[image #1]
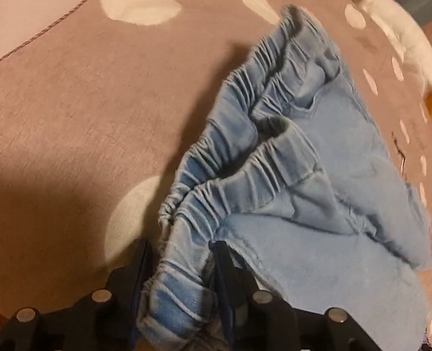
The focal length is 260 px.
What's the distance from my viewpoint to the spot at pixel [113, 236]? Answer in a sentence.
The spot at pixel [113, 236] lies at roughly 10.6 cm from the camera.
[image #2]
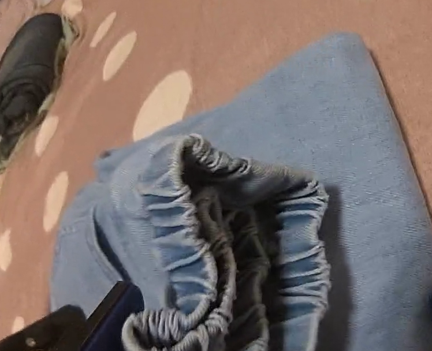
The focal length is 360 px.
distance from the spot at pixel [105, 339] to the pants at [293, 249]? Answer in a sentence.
From the spot at pixel [105, 339] to the pants at [293, 249] it is 6.8 cm.
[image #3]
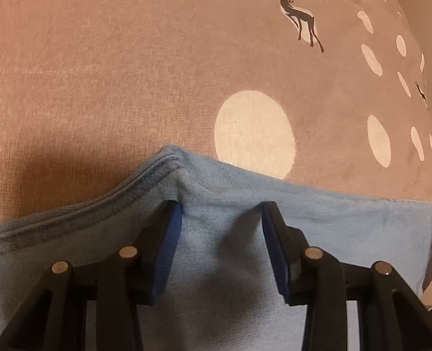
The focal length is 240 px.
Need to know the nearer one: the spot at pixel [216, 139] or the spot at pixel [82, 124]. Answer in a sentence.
Looking at the spot at pixel [216, 139] and the spot at pixel [82, 124], what sits nearer the lens is the spot at pixel [82, 124].
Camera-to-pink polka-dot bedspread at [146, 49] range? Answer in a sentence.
The distance from the camera to the pink polka-dot bedspread at [146, 49] is 13.3 cm.
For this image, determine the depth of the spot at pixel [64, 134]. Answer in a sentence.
From the lens, the spot at pixel [64, 134] is about 10.2 cm away.
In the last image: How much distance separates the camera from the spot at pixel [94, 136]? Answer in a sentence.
Seen from the camera, the spot at pixel [94, 136] lies at a depth of 10.9 cm.
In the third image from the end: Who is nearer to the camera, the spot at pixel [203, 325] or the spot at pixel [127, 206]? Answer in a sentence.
Of the spot at pixel [203, 325] and the spot at pixel [127, 206], nearest the camera position is the spot at pixel [203, 325].
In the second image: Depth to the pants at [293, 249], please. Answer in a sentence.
The camera sees the pants at [293, 249] at a depth of 11.8 cm.
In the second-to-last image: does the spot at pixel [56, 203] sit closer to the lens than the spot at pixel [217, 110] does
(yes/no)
no
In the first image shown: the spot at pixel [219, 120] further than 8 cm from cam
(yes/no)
yes
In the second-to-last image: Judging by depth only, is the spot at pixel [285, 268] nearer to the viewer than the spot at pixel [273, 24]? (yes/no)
yes
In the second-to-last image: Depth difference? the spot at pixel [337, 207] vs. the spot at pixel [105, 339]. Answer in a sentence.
The difference in camera distance, the spot at pixel [337, 207] minus the spot at pixel [105, 339], is 4.7 cm.
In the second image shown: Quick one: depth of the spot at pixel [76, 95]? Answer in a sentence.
From where the picture was taken, the spot at pixel [76, 95] is about 49.1 cm away.
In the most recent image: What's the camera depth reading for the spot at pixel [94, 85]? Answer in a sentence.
The distance from the camera to the spot at pixel [94, 85] is 11.4 cm.
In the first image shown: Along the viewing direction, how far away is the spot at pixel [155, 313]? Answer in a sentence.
The range from the camera to the spot at pixel [155, 313] is 8.0 cm.
